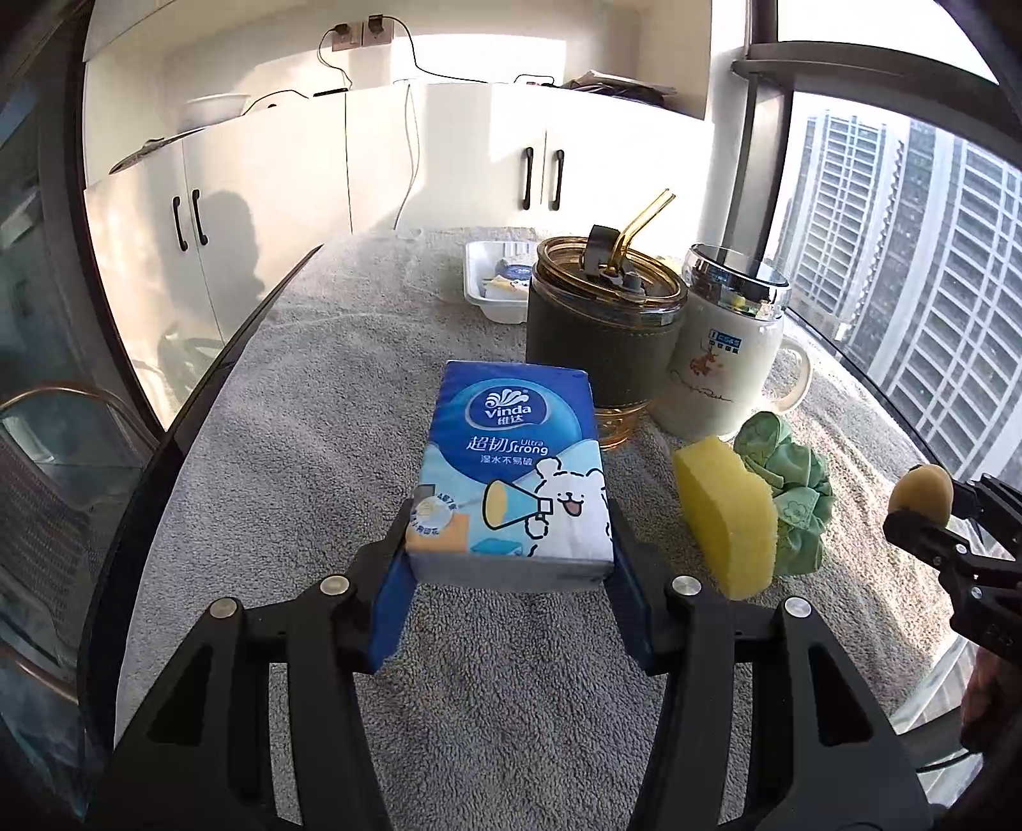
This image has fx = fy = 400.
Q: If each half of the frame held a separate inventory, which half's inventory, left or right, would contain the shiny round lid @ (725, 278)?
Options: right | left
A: right
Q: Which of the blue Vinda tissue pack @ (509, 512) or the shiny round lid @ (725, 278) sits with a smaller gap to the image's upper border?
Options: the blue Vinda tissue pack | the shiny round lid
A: the shiny round lid
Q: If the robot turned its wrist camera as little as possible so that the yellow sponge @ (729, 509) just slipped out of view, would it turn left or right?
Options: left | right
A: left
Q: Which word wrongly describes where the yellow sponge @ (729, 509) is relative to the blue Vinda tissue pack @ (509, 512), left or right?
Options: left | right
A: left
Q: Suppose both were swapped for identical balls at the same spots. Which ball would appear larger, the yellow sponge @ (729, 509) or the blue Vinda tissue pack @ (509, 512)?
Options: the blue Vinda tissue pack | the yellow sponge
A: the blue Vinda tissue pack
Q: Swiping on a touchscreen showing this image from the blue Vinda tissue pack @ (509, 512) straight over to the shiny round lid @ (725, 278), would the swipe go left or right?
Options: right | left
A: right
